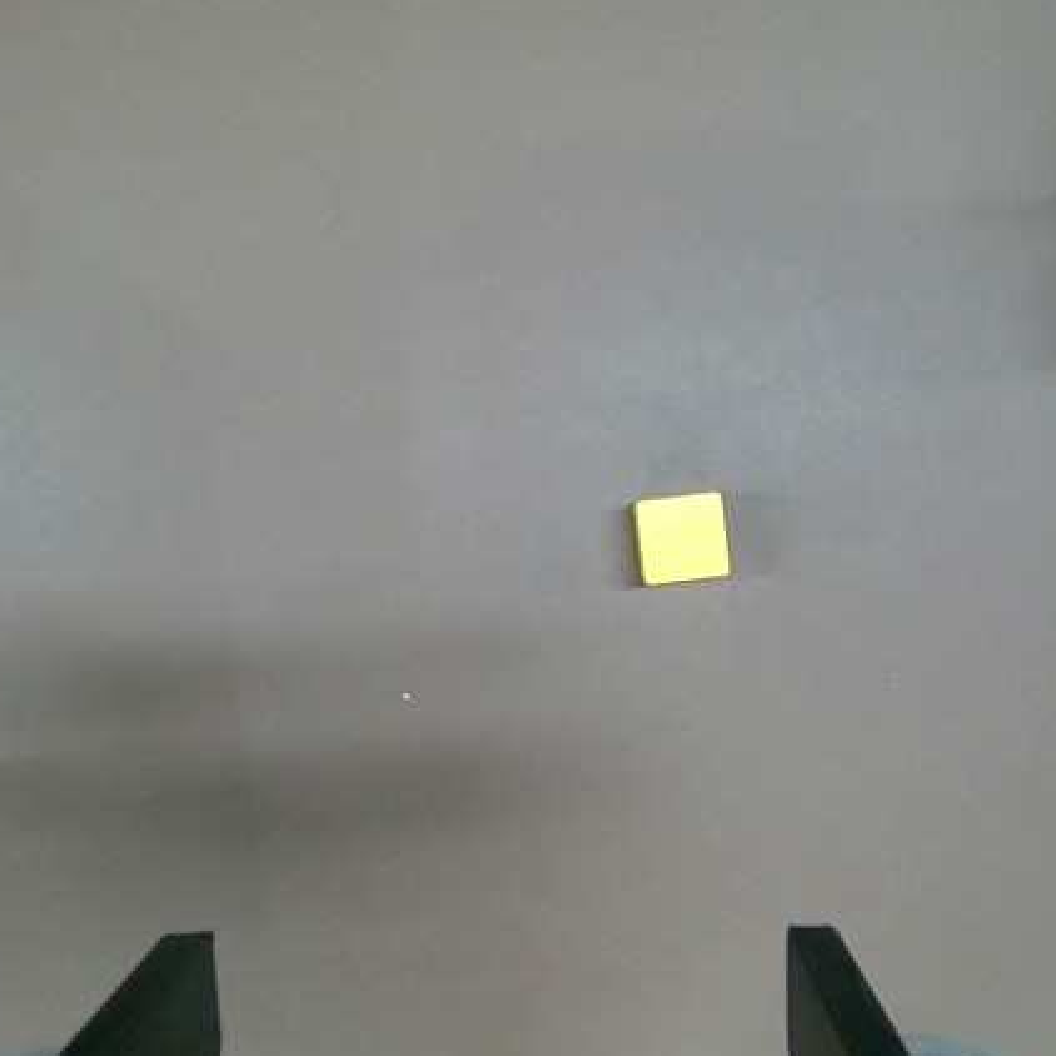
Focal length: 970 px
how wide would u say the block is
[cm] 5.7cm
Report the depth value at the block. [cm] 57.4cm
